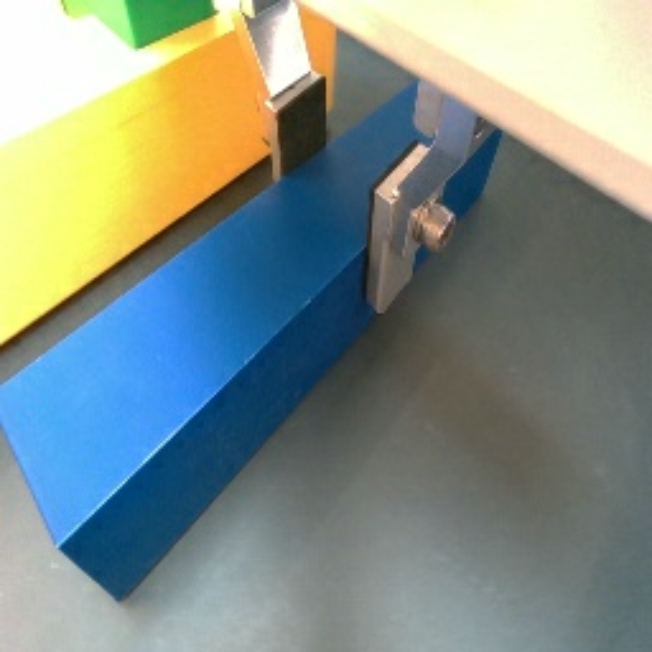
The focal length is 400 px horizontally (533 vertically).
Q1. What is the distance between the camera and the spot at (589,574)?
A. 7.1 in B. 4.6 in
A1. B. 4.6 in

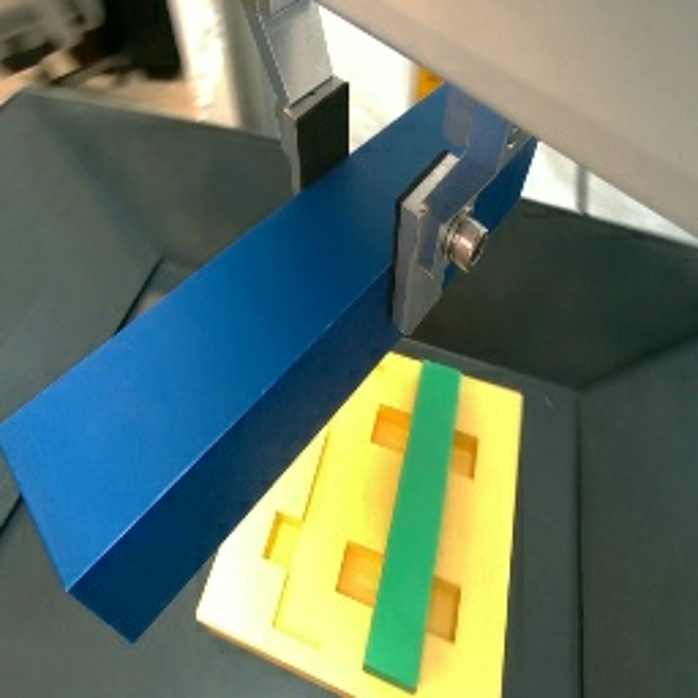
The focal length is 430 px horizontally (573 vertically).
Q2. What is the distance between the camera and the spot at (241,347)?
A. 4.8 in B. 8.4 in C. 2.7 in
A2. A. 4.8 in

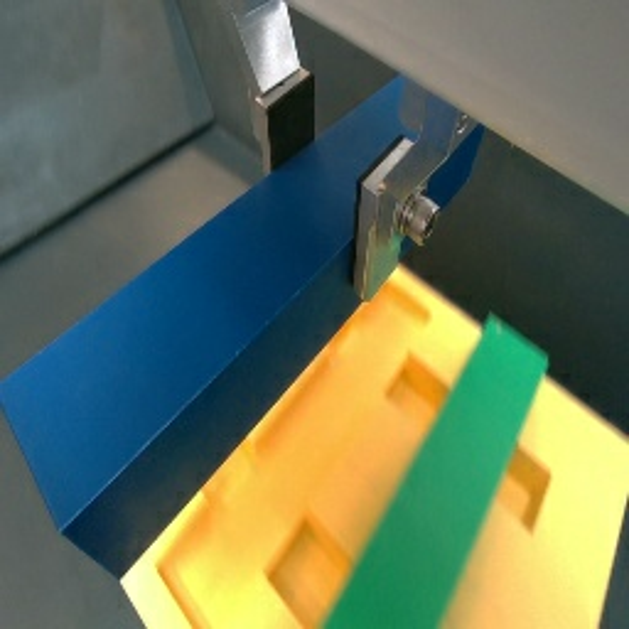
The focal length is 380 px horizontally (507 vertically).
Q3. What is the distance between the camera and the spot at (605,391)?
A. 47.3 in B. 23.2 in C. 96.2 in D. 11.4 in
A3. D. 11.4 in

